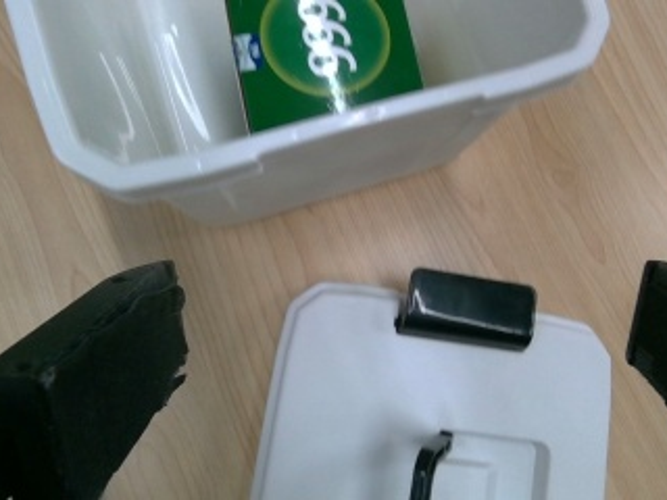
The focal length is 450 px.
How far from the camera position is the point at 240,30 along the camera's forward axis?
189 mm

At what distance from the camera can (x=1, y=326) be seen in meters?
0.244

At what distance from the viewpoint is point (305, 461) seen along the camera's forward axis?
0.707 feet

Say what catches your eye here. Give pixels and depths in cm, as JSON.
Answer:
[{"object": "green box", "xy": [326, 51], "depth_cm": 18.9}]

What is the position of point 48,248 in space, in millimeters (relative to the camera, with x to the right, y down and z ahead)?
(-150, -1, 250)

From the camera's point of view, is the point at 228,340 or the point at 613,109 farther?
the point at 613,109

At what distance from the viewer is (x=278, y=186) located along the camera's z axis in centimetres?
19.2

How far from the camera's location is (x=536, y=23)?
178mm

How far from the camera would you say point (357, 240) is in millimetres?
258

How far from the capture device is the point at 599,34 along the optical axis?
0.473 ft

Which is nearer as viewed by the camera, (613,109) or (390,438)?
(390,438)

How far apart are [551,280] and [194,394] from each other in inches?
8.30

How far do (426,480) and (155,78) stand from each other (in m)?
0.248

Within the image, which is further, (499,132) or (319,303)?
(499,132)

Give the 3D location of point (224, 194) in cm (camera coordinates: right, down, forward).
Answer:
(-4.2, -2.2, 18.0)

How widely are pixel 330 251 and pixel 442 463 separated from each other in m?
0.125

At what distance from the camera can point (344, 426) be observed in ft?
0.717

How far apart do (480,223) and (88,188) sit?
0.220 m
